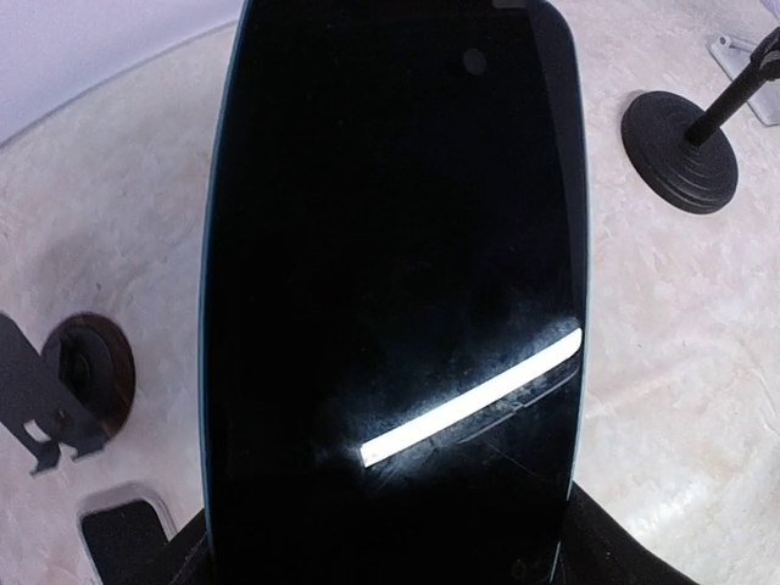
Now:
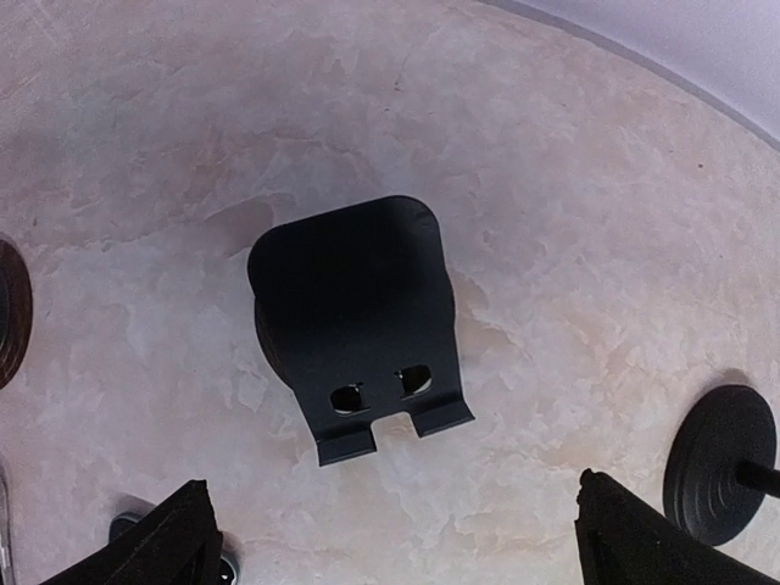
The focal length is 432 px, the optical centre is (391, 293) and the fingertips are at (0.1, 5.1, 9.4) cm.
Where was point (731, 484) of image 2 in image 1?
[695, 152]
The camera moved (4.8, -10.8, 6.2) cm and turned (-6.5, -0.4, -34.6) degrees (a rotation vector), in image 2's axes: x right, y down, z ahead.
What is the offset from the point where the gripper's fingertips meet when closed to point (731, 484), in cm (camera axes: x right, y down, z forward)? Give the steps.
Match in image 1: (695, 152)
Lens distortion: too large to triangulate
Depth by eye ≈ 19.3 cm
Right of the camera ≈ 21.5 cm
Down from the camera ≈ 12.1 cm
From the fingertips = (right, down, depth) − fingertips = (21.5, 12.1, 19.3) − (0.1, 5.1, 9.4) = (21.4, 7.0, 9.9) cm
Between the fingers? no
